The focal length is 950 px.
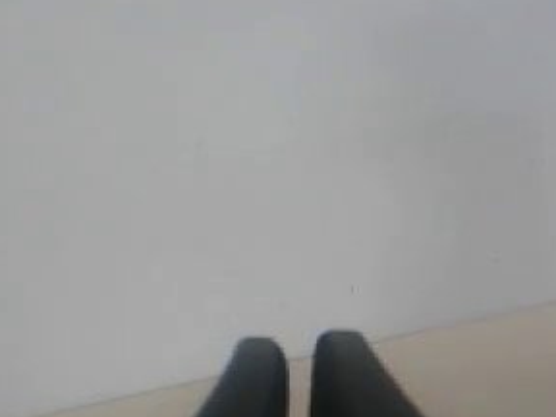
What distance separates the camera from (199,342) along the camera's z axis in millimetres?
690

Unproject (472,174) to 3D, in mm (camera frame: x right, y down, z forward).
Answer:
(140, -24, 679)

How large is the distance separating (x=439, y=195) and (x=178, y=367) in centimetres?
22.6

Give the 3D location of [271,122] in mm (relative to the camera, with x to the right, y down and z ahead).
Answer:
(-5, -59, 647)

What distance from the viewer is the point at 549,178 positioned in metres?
0.69

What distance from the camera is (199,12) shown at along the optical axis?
2.034 ft

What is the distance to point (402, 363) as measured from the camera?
2.197ft

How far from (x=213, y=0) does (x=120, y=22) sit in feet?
0.20

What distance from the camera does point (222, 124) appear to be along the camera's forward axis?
0.64m

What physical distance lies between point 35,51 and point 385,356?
1.049ft

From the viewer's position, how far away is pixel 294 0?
2.051 ft

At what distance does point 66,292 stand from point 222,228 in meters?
0.12

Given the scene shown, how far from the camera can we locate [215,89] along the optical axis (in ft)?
2.09

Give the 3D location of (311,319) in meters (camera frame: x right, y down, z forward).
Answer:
(0.025, 0.081, 0.696)

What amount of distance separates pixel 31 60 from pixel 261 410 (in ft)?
1.83

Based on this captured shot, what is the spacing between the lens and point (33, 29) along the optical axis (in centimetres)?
61.1

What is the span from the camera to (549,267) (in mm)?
711

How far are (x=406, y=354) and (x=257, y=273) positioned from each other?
0.399 ft
